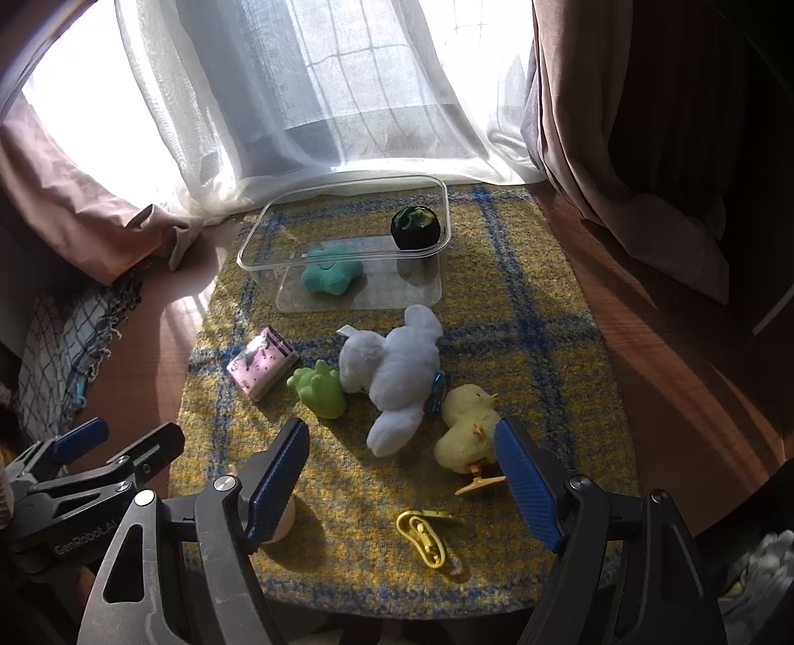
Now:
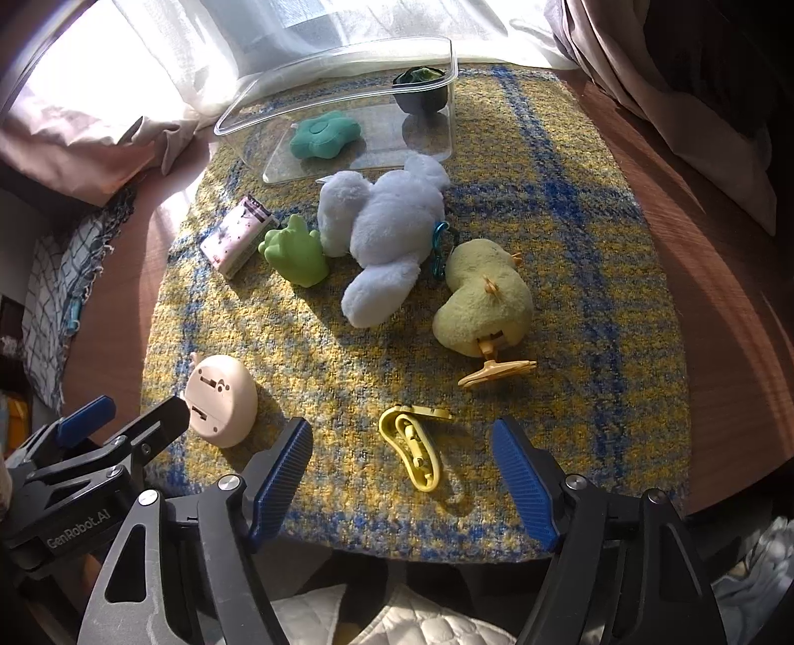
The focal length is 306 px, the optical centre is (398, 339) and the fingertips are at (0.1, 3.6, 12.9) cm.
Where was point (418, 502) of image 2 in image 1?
[429, 576]
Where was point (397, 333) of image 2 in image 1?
[406, 456]
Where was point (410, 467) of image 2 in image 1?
[422, 552]
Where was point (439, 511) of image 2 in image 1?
[445, 581]
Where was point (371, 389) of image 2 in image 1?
[389, 498]
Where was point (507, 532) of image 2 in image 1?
[498, 591]
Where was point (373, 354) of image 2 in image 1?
[388, 472]
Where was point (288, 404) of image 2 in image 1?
[320, 509]
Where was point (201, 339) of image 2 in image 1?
[232, 451]
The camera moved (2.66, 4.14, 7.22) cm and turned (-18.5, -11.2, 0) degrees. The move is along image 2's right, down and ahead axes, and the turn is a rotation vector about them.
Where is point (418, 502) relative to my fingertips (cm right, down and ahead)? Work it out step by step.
Match in image 1: (429, 576)
Lens distortion: too large to triangulate
Depth ~ 16.8 cm
Right of the camera ~ 1.2 cm
Down from the camera ~ 10.0 cm
From the fingertips = (right, down, depth) - fingertips = (1.2, 10.0, 16.8) - (0.1, 3.6, 12.9) = (1.1, 6.4, 3.9) cm
Between the fingers? no
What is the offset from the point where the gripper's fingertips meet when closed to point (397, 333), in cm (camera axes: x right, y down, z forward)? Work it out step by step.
Match in image 1: (406, 456)
Lens distortion: too large to triangulate
Depth ~ 20.2 cm
Right of the camera = (x - centre x) * depth / focal length = (397 - 398) * 20.2 / 306 = -0.1 cm
Down from the camera = (y - centre y) * depth / focal length = (333 - 339) * 20.2 / 306 = -0.4 cm
From the fingertips = (right, down, depth) - fingertips = (-0.1, -0.4, 20.2) - (0.1, 3.6, 12.9) = (-0.2, -4.0, 7.3) cm
Between the fingers? no
